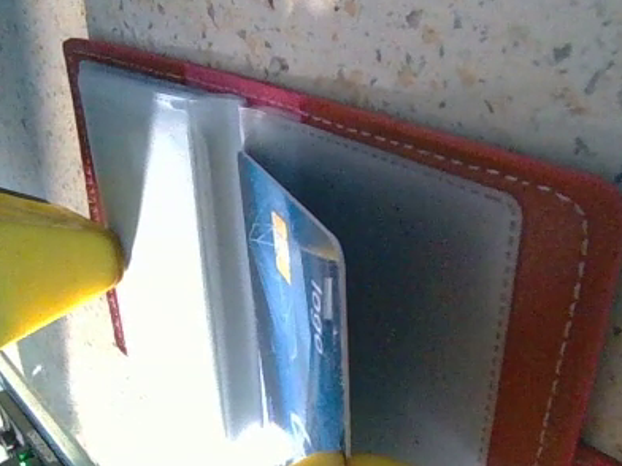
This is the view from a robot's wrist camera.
camera to the spot at (46, 105) distance pls
Answer in centimetres.
=> 22.0
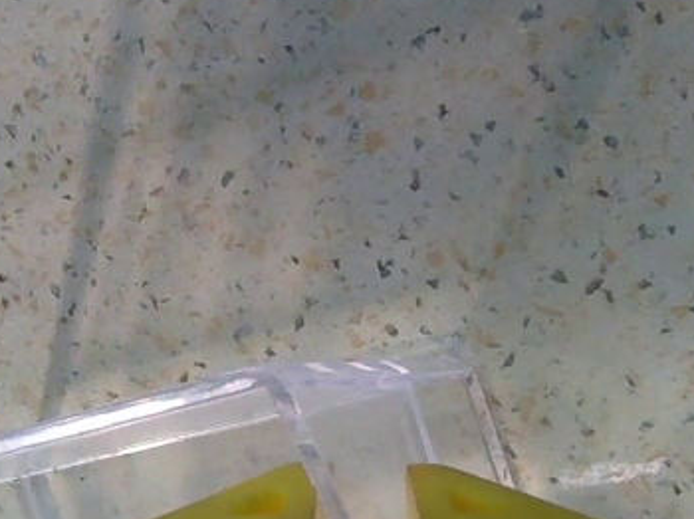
camera to the spot at (167, 373) distance pls
Answer in centimetres.
=> 16.1
